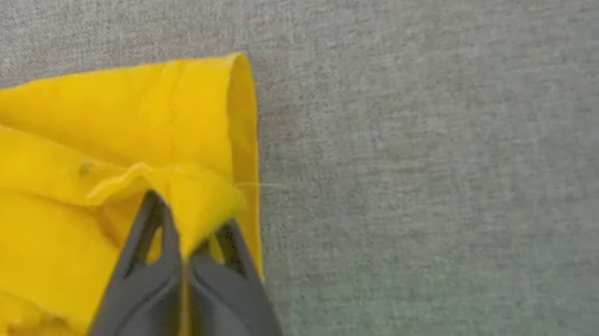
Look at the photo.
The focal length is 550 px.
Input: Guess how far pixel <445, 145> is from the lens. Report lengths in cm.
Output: 12.4 cm.
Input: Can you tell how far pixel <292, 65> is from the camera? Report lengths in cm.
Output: 13.4 cm.
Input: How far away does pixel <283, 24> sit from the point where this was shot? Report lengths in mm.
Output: 138 mm.
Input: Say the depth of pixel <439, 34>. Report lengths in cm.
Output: 13.3 cm.
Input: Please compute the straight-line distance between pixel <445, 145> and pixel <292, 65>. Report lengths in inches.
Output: 1.5 in.
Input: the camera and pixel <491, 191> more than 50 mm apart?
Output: Yes.
